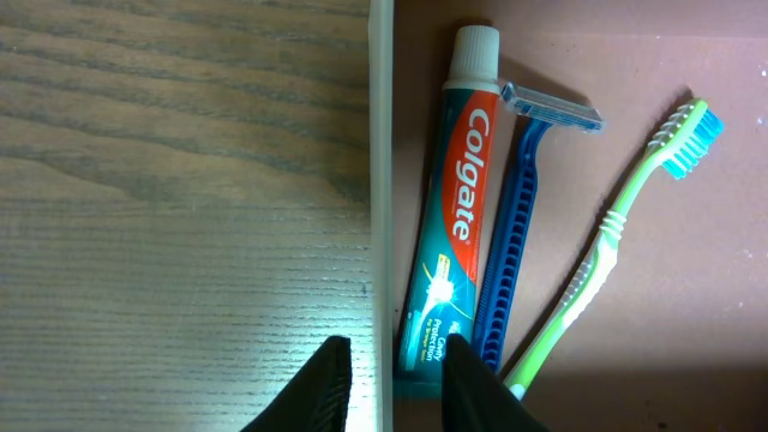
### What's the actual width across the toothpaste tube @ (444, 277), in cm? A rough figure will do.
2 centimetres

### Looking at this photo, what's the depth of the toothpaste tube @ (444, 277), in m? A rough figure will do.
0.15 metres

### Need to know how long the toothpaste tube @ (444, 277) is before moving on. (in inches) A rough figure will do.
6 inches

